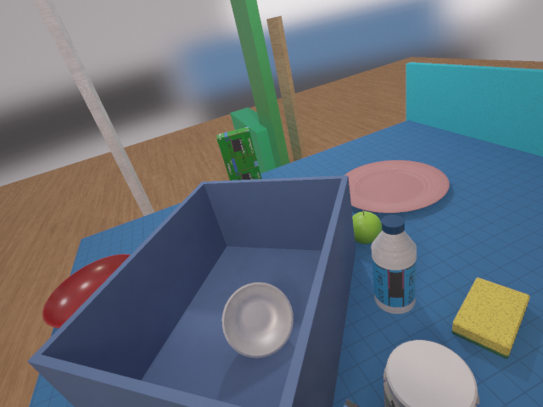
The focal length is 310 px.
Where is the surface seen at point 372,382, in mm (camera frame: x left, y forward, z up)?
(-133, 410, -235)

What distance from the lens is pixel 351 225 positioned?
576 millimetres

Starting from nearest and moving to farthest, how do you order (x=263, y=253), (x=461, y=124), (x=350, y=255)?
1. (x=350, y=255)
2. (x=263, y=253)
3. (x=461, y=124)

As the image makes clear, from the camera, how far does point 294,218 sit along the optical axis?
0.620 metres

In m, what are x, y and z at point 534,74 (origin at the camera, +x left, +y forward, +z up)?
(-0.602, 0.720, 0.297)

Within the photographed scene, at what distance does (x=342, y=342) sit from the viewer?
1.535 ft

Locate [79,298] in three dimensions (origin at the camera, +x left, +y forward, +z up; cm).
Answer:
(41.2, 67.2, -20.5)

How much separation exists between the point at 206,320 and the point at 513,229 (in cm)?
58.9

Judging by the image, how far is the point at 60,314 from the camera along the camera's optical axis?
62.7 centimetres

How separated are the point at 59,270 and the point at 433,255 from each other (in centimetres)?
244.6

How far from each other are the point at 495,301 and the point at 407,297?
11.6cm

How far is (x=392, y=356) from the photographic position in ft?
1.058

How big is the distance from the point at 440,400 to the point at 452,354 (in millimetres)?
49

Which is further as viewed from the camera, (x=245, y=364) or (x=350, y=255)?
(x=350, y=255)

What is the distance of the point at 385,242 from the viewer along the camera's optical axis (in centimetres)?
43.9

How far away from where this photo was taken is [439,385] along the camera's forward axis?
0.954 feet

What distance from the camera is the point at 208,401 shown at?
26.4 cm

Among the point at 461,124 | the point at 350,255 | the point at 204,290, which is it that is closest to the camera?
the point at 350,255

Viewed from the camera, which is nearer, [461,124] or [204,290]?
[204,290]

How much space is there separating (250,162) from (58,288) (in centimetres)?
54.0

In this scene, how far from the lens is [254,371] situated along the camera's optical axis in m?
0.455

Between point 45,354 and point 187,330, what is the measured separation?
0.745ft
